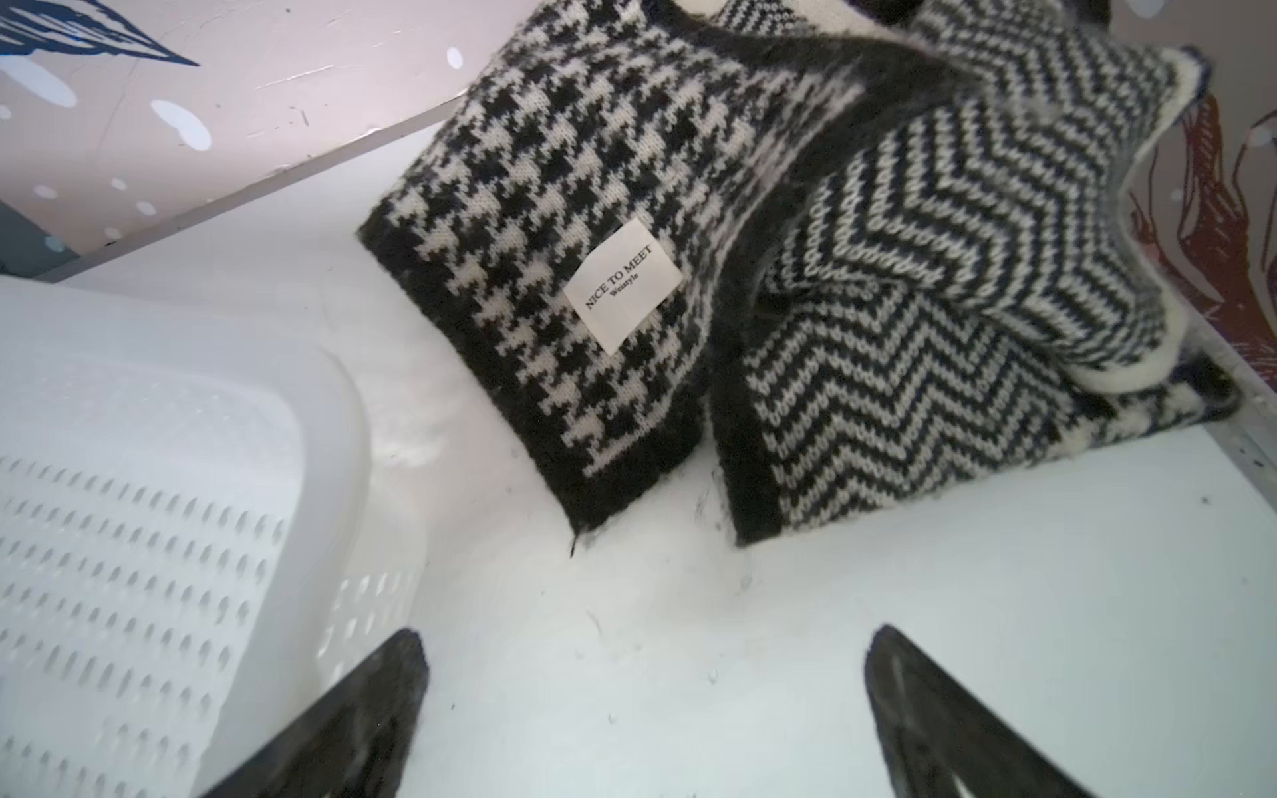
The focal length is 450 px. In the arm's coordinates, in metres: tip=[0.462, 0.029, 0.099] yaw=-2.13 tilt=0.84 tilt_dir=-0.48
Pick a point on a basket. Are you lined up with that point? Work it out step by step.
Basket: at (139, 483)
Spot straight below the gripper: (657, 621)
Gap right in the picture ≈ -0.240 m
Gap up in the picture ≈ 0.050 m
Picture right, in the arm's axes = (cos(yaw), sin(yaw)) = (cos(-2.13), sin(-2.13)) = (-0.531, -0.848)
Picture up, in the arm's axes = (-sin(yaw), cos(yaw)) = (0.848, -0.531)
Move = gap right * picture right + gap up * picture up = -0.240 * (-0.531, -0.848) + 0.050 * (0.848, -0.531) = (0.170, 0.177) m
New position = tip + move = (0.462, 0.029) + (0.170, 0.177) = (0.632, 0.206) m
Length of the move = sqrt(0.170^2 + 0.177^2) = 0.245 m
Lined up (within 0.02 m)? 0.245 >= 0.02, so no
